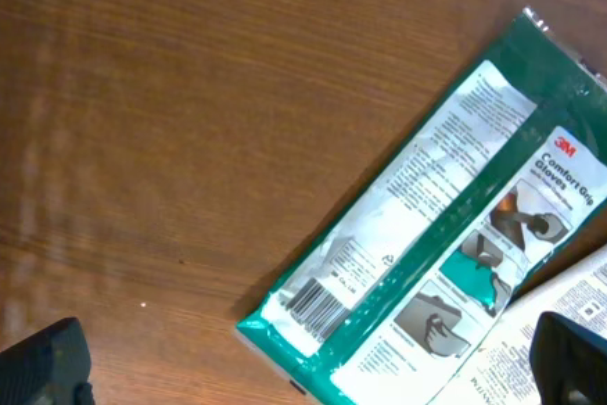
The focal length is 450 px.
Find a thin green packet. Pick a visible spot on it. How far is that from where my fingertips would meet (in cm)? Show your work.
Where the fingertips would meet: pixel (309, 340), depth ≈ 9.5 cm
Thin green packet: pixel (528, 146), depth ≈ 31.9 cm
Ahead = object depth - fingertip depth = 31.9 - 9.5 = 22.4 cm
Right of the fingertips ≈ 15.4 cm
Down from the fingertips ≈ -5.8 cm
Straight-line distance = √(ahead² + right² + down²) = √(22.4² + 15.4² + (-5.8)²) = 27.8 cm
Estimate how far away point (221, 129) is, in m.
0.32
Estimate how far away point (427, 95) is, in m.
0.33
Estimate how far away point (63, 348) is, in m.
0.09
